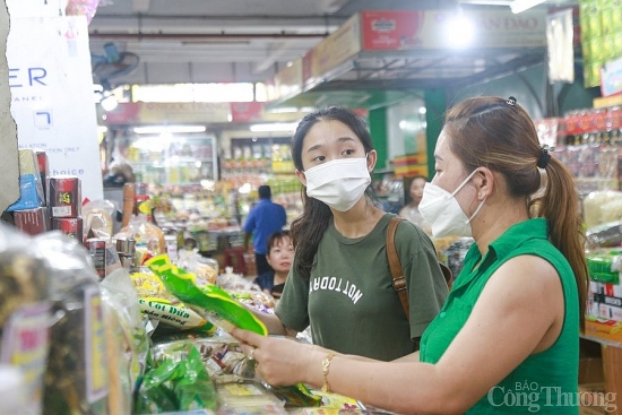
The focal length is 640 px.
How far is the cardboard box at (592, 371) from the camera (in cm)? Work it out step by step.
Edges: (591, 357), (591, 383)
Physical size ≈ 17.5 cm
Apparent size = 383 − 357 = 26 px
Depth = focal length × physical size ÷ apparent size = 640 × 17.5 ÷ 26 = 430.8 cm
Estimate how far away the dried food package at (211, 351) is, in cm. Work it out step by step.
Edges: (154, 362), (252, 362)
Physical size ≈ 21.6 cm
Apparent size = 252 − 154 = 98 px
Depth = focal length × physical size ÷ apparent size = 640 × 21.6 ÷ 98 = 141.1 cm
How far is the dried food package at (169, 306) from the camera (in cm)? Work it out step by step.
Edges: (132, 271), (201, 331)
Physical size ≈ 24.2 cm
Apparent size = √((201 − 132)² + (331 − 271)²) = 91 px
Depth = focal length × physical size ÷ apparent size = 640 × 24.2 ÷ 91 = 170.2 cm
